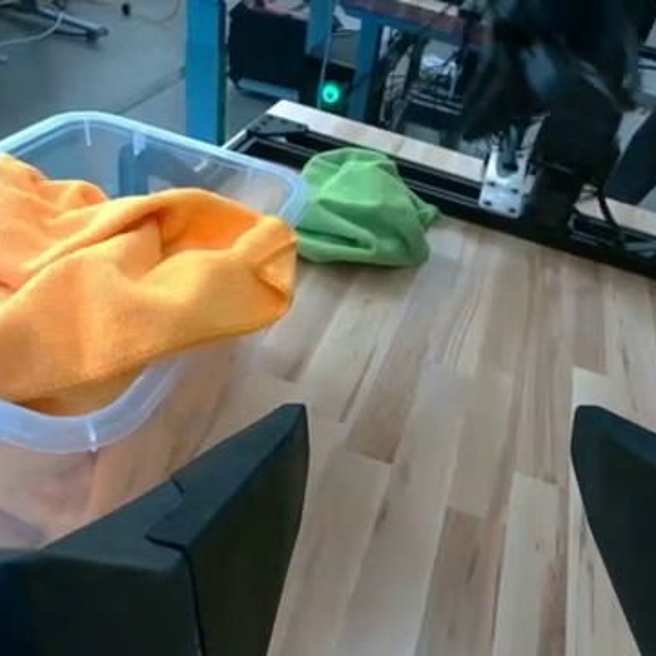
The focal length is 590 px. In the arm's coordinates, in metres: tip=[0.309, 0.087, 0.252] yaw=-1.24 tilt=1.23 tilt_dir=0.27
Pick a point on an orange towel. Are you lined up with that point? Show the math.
Orange towel: at (68, 283)
Spot straight below the gripper: below the picture
Error right in the picture ~ -0.143 m
Error up in the picture ~ 0.143 m
Picture right, in the arm's axes = (cos(yaw), sin(yaw)) = (cos(-1.24), sin(-1.24)) = (0.325, -0.946)
Picture up, in the arm's axes = (-sin(yaw), cos(yaw)) = (0.946, 0.325)
Move = error right * picture right + error up * picture up = -0.143 * (0.325, -0.946) + 0.143 * (0.946, 0.325) = (0.089, 0.182) m
Target = tip + move = (0.309, 0.087) + (0.089, 0.182) = (0.398, 0.269) m
Length of the move = sqrt(0.089**2 + 0.182**2) = 0.203 m
Lined up (within 0.02 m)? 0.203 >= 0.02, so no
